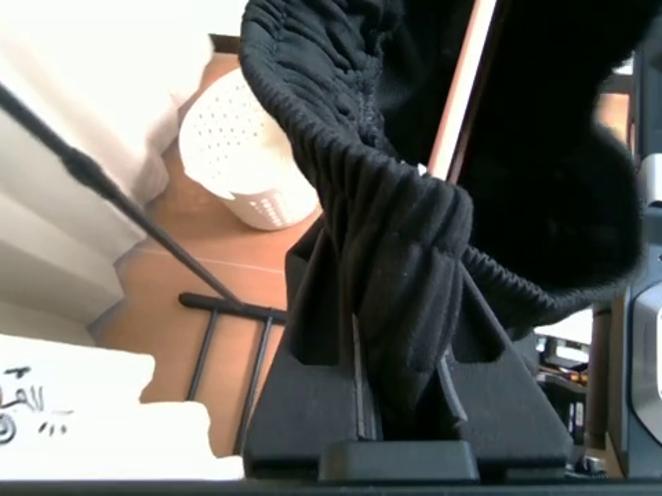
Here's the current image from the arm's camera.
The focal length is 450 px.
How far apart, point to point, are the surface at (214, 363) and the surface at (207, 135) in meters? No need to be exact.
0.7 m.
Next, the distance between the surface at (128, 62) and the surface at (83, 175). In meters, please. No need to be exact.
0.9 m.
Order the surface at (259, 141) and the surface at (46, 106) by distance to the camera: which is closest?
The surface at (46, 106).
What's the camera depth reading for the surface at (214, 363) in meters? No need to be exact.
1.3 m.
How far away does the surface at (642, 299) sit from the point where this was shot in meters? No need to be exact.
0.4 m.
